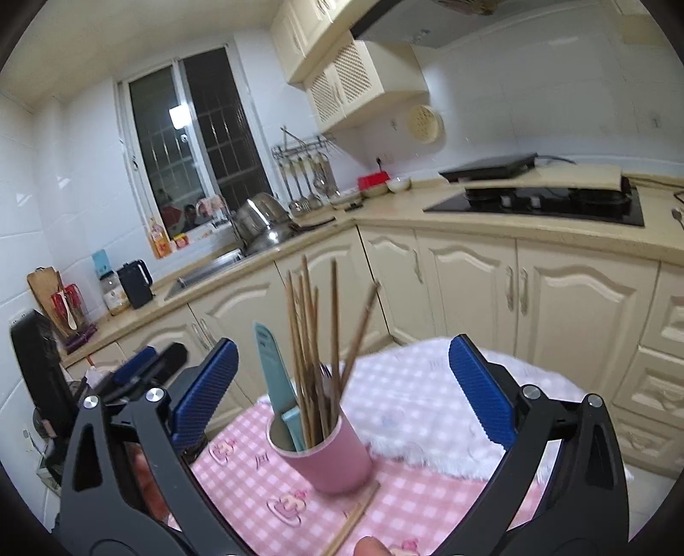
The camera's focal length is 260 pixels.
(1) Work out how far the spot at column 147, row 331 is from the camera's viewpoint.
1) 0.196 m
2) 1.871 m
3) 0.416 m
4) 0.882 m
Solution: 4
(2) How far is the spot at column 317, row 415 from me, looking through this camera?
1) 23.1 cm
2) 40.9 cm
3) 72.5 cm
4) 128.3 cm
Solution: 1
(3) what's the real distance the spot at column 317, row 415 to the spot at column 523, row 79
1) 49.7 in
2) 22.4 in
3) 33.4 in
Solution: 1
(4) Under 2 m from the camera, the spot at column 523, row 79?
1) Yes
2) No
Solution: 1
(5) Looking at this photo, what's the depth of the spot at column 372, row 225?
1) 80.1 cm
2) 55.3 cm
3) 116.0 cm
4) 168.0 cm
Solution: 3
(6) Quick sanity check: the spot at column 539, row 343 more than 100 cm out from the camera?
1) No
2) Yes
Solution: 1
